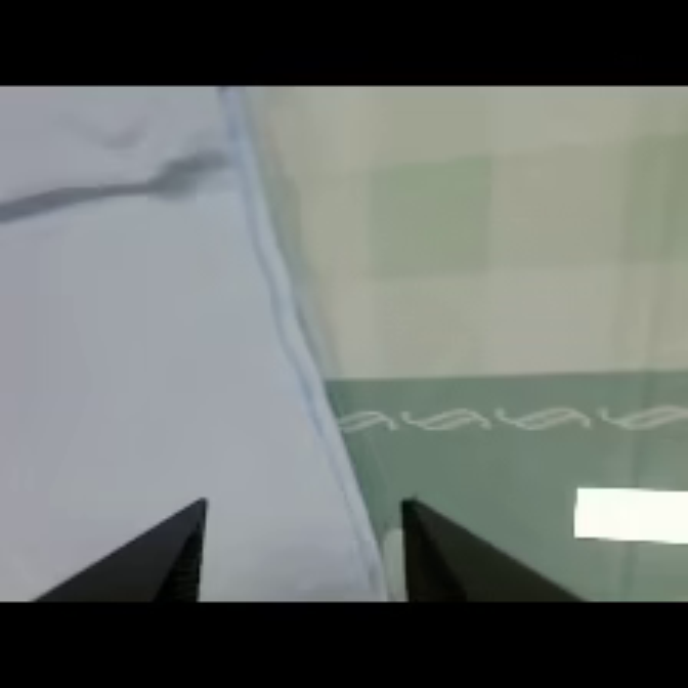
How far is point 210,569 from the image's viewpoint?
0.343 metres

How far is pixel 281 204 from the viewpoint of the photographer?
256 millimetres

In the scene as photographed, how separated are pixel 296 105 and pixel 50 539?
244 millimetres

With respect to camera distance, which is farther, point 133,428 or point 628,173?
point 133,428

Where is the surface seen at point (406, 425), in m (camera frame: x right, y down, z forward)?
(0.043, 0.017, 0.281)

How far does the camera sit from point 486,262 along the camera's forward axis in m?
0.248

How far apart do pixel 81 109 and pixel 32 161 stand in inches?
1.19

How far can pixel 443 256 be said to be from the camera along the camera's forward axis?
9.84 inches

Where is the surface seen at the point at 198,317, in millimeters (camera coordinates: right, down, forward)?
(-41, -26, 284)

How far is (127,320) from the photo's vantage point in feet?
0.961

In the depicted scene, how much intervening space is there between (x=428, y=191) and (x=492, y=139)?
0.086 feet

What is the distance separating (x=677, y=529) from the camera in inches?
10.79

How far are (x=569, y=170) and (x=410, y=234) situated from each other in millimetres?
55

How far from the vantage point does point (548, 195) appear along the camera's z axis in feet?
0.773

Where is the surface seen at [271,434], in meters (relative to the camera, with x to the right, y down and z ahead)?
(-0.011, 0.022, 0.299)

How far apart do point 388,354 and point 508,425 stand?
0.176ft

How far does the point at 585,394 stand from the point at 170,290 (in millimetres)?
164

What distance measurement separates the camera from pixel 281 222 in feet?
0.849

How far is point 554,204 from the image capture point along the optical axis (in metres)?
0.236
